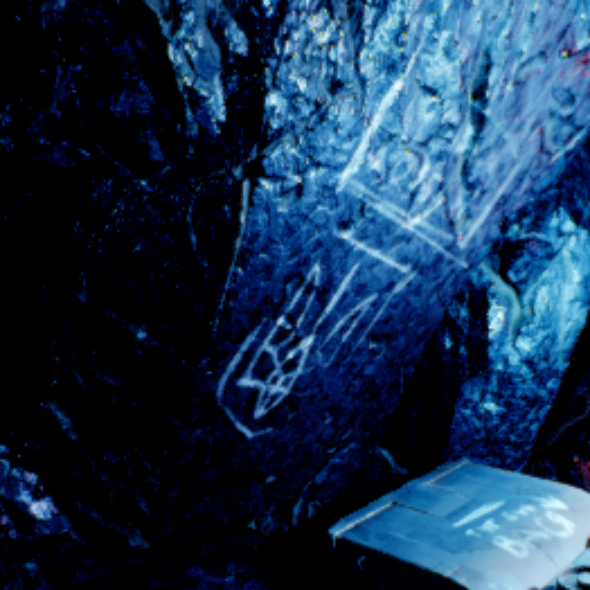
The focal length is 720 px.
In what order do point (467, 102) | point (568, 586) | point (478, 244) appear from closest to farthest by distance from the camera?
point (568, 586) → point (467, 102) → point (478, 244)

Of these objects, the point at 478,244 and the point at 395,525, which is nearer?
the point at 395,525

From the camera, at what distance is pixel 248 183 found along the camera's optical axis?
9.76 feet

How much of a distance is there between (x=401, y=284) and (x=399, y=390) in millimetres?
928

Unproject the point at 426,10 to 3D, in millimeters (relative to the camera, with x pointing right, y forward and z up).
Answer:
(526, 3054, 1103)

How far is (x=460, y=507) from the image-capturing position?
3.89m

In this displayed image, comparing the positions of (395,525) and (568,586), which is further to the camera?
(395,525)

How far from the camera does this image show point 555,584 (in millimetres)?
3227

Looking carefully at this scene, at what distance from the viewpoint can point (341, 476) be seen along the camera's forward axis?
479 cm

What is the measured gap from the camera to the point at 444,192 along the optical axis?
3.82m

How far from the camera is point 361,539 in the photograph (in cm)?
359

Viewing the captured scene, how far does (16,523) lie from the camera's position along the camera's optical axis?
11.4ft

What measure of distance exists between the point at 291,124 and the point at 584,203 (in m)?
2.43

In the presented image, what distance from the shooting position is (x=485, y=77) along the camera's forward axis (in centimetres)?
353

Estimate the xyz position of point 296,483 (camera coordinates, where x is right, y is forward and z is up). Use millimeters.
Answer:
(7, 4419, -1204)

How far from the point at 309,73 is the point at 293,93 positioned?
0.09 m

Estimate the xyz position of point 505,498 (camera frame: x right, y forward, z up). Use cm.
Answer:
(120, 397, -118)

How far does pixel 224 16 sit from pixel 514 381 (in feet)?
9.52

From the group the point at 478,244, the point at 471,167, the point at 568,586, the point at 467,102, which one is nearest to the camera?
the point at 568,586

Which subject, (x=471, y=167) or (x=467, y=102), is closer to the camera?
(x=467, y=102)

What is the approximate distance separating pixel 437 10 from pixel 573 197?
1886 mm

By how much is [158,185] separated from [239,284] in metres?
0.54

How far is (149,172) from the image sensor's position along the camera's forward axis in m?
2.95
